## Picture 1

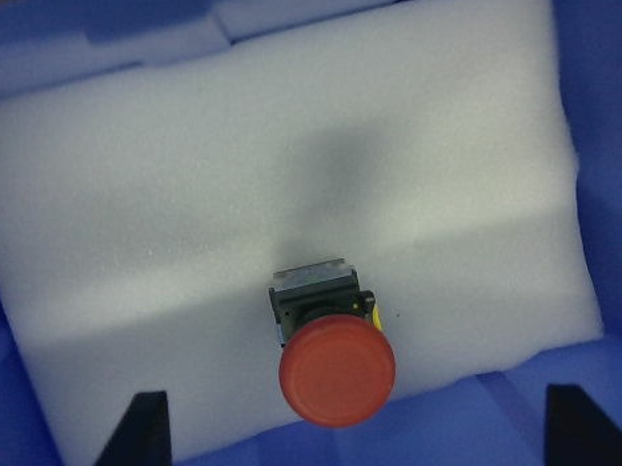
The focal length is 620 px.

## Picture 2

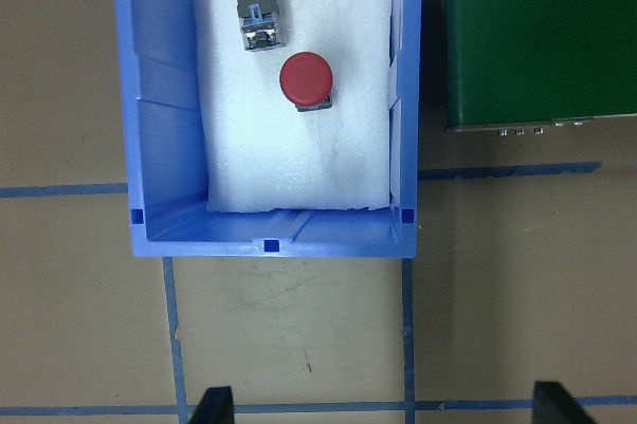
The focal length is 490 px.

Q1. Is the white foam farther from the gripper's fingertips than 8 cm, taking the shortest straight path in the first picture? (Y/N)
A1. Y

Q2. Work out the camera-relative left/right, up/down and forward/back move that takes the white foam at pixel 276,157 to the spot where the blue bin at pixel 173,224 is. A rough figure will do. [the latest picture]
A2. 7 cm to the left, 6 cm down, 5 cm back

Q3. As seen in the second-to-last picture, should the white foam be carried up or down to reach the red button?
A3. down

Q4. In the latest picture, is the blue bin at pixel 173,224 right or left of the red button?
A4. left

